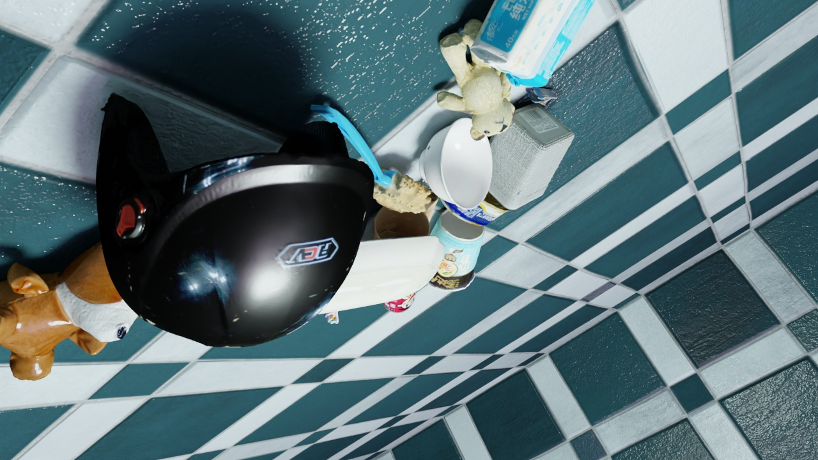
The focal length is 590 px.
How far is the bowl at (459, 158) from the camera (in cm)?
77.9
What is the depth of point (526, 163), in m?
0.778
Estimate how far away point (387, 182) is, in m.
0.698
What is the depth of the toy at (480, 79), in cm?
66.8
